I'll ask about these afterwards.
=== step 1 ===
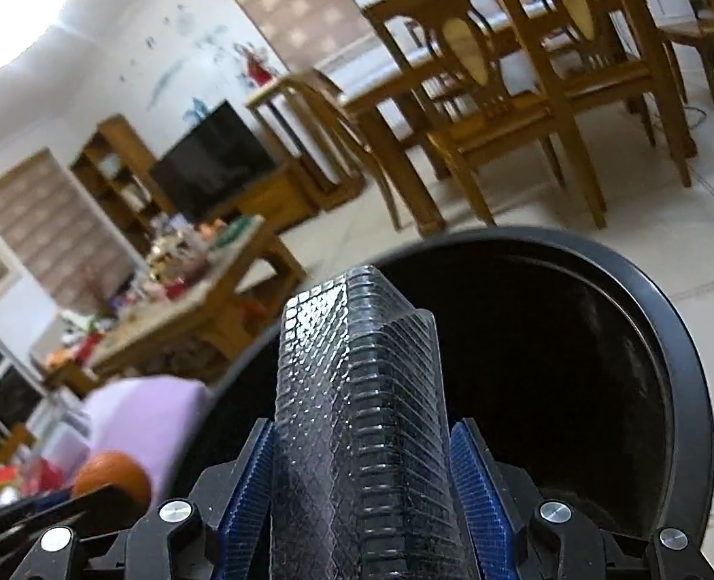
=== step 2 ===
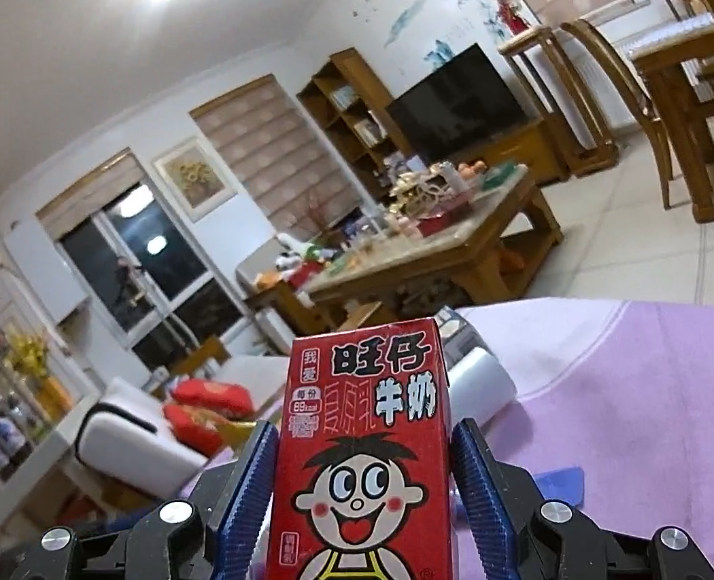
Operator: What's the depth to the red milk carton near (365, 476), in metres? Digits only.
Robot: 0.10
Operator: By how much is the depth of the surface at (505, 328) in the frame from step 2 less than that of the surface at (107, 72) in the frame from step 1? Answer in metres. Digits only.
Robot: 2.98
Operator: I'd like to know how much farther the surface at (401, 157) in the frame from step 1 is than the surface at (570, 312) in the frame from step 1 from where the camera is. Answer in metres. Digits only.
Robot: 1.56
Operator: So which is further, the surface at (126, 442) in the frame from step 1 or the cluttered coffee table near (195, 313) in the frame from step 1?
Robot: cluttered coffee table near (195, 313) in the frame from step 1
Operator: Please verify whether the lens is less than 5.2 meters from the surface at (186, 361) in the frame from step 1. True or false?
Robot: True
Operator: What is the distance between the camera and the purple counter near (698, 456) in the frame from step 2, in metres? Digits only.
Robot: 0.12
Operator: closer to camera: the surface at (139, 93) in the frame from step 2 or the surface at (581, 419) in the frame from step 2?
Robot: surface at (581, 419) in the frame from step 2
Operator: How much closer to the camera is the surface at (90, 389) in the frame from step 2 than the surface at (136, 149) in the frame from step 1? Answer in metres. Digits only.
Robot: 1.72
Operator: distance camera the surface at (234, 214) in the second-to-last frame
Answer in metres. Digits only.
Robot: 3.42
